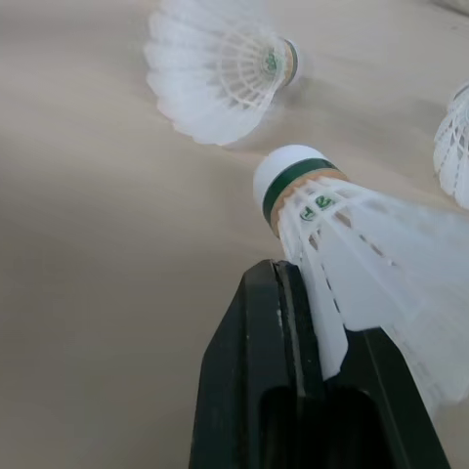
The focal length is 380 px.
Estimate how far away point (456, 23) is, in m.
0.360
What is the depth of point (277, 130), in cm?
19.3
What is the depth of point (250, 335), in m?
0.063
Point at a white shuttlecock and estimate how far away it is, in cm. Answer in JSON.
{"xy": [219, 63], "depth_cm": 18.2}
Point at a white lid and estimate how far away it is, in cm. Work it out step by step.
Location: (284, 156)
Edges: (254, 188), (310, 148)
Apparent size = √((310 − 254)² + (188 − 148)²) = 69 px
Real size ≈ 2.2 cm
Depth = focal length × real size ÷ apparent size = 380 × 2.2 ÷ 69 = 12.1 cm
